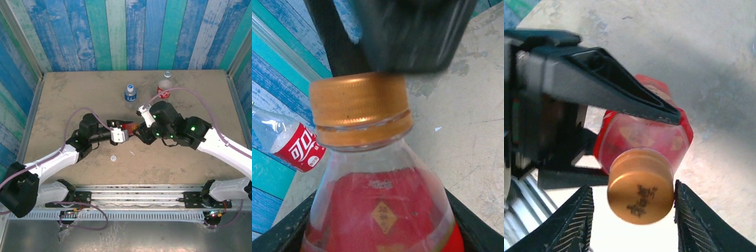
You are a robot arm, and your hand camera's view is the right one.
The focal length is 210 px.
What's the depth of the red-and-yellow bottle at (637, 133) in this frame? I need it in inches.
4.6
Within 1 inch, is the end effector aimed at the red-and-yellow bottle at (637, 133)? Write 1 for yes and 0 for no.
1
